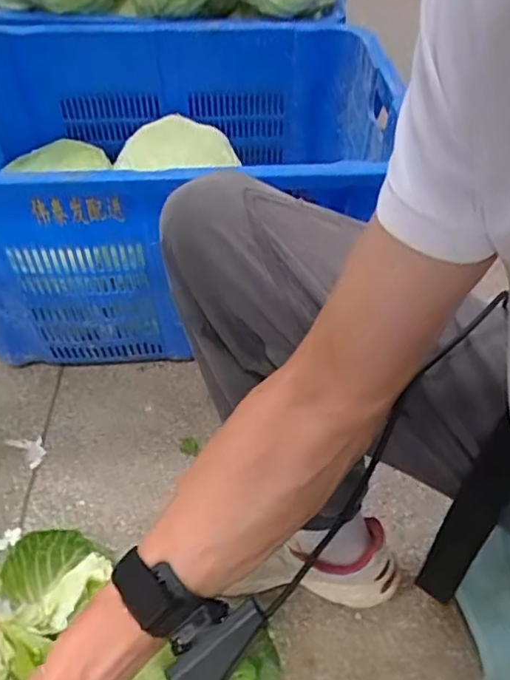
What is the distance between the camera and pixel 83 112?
1.053 metres

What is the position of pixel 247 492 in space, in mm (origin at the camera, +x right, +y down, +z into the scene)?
(-5, 95, 354)

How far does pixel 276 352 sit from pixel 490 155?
0.254 metres

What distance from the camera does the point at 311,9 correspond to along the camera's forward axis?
1026 millimetres

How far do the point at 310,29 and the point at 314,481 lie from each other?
87.8 cm

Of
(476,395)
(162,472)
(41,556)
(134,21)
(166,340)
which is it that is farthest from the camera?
(134,21)

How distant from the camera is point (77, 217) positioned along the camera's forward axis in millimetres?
720

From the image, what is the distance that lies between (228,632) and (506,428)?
0.227m

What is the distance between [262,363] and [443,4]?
282 millimetres

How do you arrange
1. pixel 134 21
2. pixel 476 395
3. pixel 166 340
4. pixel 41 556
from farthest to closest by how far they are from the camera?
pixel 134 21, pixel 166 340, pixel 41 556, pixel 476 395

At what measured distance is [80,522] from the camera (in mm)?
756

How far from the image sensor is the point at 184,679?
0.343 metres

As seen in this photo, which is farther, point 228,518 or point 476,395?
point 476,395

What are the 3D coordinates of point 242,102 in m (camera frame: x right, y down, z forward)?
(-0.023, -0.419, 1.061)

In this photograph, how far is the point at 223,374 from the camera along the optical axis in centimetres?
48.7

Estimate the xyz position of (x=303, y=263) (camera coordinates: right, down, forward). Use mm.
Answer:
(37, -57, 445)

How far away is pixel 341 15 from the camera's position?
3.459 feet

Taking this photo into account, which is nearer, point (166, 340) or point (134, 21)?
point (166, 340)

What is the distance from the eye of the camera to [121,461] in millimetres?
822

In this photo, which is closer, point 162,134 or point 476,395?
point 476,395

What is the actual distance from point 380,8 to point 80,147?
813 millimetres

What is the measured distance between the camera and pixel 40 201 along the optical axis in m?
0.697

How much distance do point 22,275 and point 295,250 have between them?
0.483 meters
